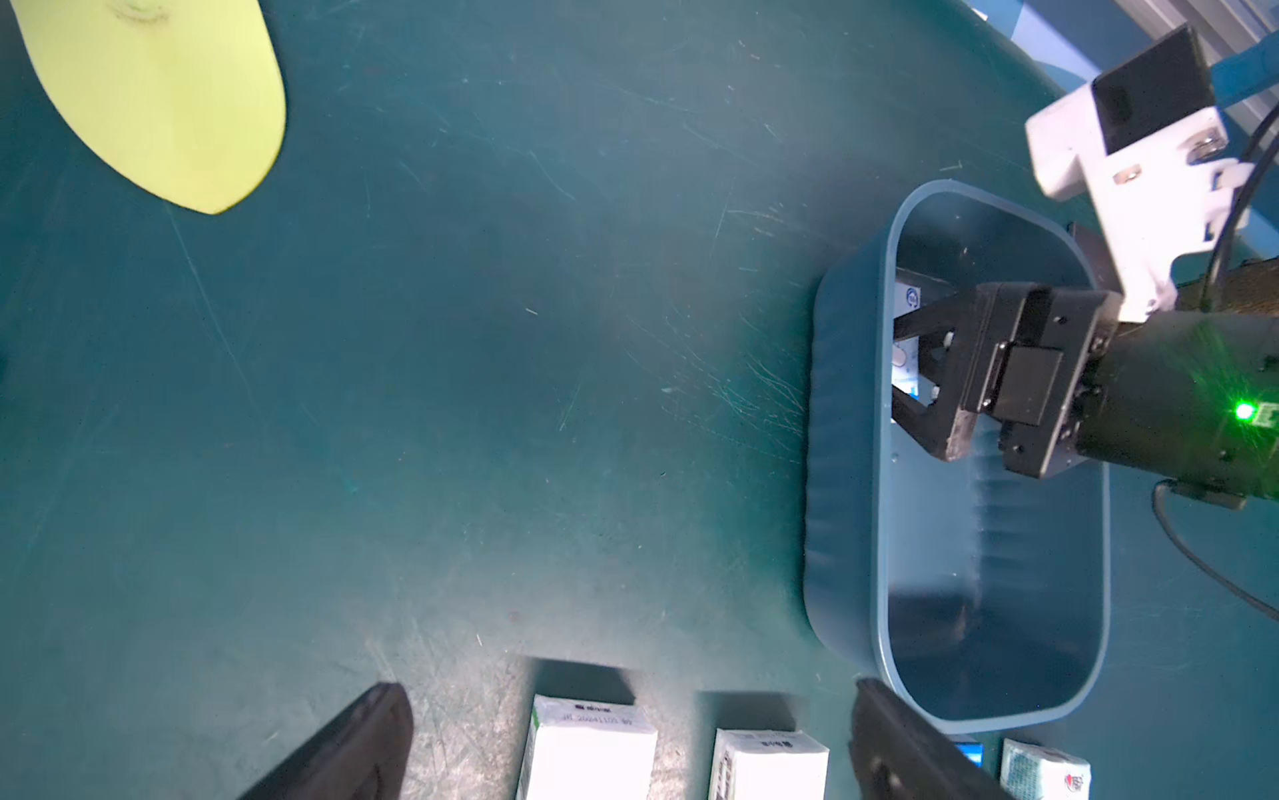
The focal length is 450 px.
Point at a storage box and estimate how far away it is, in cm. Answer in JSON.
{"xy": [593, 743], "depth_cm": 18.1}
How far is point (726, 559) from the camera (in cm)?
23.6
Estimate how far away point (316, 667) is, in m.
0.176
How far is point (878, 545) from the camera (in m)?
0.192
